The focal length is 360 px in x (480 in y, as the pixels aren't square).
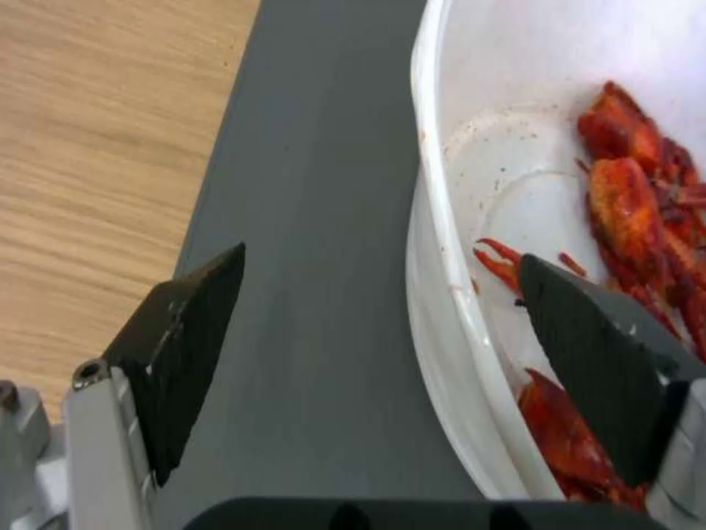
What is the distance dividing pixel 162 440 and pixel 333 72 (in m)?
0.199

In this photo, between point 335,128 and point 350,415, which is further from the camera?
point 335,128

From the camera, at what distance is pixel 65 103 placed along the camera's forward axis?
0.200 m

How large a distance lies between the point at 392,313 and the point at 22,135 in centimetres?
21.0

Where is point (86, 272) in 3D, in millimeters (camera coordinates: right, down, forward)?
(-130, 2, 174)

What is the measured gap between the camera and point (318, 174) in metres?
0.210

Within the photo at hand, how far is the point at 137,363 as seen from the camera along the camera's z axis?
0.079m

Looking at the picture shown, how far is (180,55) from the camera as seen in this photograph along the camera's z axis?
22.2cm

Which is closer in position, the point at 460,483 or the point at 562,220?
the point at 460,483

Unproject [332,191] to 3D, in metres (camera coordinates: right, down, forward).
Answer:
(-0.011, -0.033, 0.208)

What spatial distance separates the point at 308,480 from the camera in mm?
162

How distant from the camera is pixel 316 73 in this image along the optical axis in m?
0.232

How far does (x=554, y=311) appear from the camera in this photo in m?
0.108

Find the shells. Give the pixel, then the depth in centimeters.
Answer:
(625,207), 18.5 centimeters

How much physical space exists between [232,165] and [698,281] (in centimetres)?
24.4

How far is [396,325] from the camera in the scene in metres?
0.190

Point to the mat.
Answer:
(323, 221)

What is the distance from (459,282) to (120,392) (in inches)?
3.22

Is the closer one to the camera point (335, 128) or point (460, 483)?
point (460, 483)

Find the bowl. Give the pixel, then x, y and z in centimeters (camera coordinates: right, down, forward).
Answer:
(471, 140), at (6.9, -5.5, 20.6)
